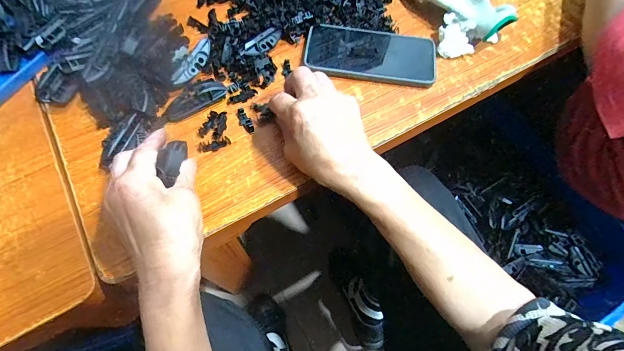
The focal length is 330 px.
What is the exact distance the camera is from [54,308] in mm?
304

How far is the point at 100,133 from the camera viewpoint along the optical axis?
382mm

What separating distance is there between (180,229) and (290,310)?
0.70 metres

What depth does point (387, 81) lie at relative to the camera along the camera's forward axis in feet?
1.38

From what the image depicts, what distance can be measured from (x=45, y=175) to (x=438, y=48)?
488 mm

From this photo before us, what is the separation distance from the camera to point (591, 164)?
0.62 m

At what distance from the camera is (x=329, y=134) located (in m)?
0.31

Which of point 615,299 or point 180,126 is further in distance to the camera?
point 615,299

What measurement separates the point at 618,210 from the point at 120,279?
0.84 meters

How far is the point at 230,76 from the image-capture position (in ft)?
1.35

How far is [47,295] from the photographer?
0.31 meters

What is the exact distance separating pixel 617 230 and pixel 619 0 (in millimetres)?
498

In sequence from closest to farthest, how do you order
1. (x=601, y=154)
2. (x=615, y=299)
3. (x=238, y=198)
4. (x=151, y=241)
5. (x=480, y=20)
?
(x=151, y=241) < (x=238, y=198) < (x=480, y=20) < (x=601, y=154) < (x=615, y=299)

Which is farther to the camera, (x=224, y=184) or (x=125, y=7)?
(x=125, y=7)

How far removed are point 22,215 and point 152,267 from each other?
7.56 inches

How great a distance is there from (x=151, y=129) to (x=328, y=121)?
0.21 metres

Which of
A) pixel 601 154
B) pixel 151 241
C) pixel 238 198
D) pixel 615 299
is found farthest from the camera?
pixel 615 299

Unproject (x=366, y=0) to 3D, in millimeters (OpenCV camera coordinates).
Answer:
(76, -243, 464)

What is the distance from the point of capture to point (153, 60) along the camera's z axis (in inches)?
15.80

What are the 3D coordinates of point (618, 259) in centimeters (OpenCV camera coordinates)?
(63.3, 17.3, 69.0)

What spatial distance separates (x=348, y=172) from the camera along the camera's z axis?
1.018 ft

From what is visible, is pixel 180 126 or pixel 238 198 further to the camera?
pixel 180 126

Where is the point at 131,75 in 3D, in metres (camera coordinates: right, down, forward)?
(-0.211, -0.117, 0.391)
